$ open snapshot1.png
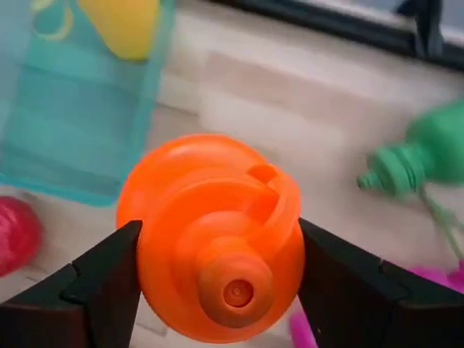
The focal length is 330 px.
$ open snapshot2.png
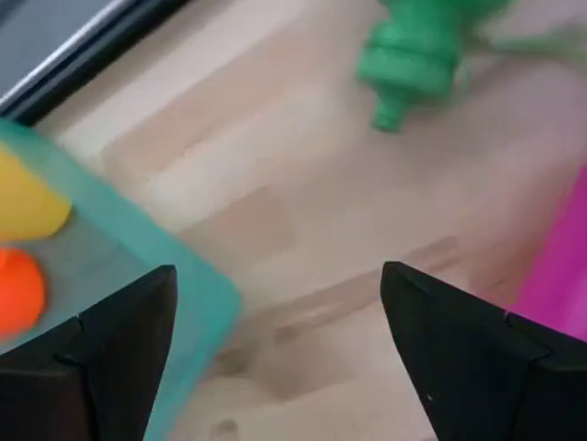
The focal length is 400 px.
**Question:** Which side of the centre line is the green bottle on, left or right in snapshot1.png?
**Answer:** right

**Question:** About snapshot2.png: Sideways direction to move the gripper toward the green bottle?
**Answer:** right

